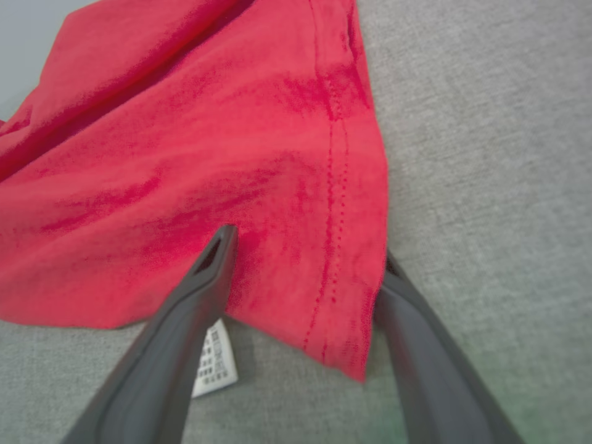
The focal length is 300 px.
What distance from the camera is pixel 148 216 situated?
0.389 ft

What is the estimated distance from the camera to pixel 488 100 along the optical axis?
101mm

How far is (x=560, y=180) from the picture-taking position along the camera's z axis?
3.22 inches

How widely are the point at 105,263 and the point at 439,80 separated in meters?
0.15

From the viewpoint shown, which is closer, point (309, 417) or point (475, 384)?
point (475, 384)

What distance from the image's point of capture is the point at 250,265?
0.11m

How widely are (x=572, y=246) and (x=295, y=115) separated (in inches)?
3.99

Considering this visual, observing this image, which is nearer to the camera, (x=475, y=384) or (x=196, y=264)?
(x=475, y=384)

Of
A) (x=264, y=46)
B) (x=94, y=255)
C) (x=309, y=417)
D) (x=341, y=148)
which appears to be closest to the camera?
(x=309, y=417)

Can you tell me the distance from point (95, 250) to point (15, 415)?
0.07m

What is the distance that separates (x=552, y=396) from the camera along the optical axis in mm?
64

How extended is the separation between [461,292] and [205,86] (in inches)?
5.77

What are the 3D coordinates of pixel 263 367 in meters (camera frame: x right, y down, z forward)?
(-0.010, 0.044, 0.091)

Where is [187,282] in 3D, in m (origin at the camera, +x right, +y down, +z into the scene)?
(-0.030, 0.016, 0.082)

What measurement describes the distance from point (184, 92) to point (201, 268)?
0.11 metres

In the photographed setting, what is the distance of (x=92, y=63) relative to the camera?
0.544 ft

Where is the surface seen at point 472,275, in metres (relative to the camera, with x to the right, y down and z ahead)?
(0.048, 0.014, 0.081)

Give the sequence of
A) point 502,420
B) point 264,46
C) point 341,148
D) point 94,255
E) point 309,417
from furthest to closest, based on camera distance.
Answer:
point 264,46 → point 94,255 → point 341,148 → point 309,417 → point 502,420

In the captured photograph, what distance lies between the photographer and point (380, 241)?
0.09 m

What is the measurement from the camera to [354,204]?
95 millimetres

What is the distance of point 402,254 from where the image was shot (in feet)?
0.29

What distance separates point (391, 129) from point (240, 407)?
10.4 cm

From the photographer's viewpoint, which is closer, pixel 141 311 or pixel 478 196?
pixel 478 196
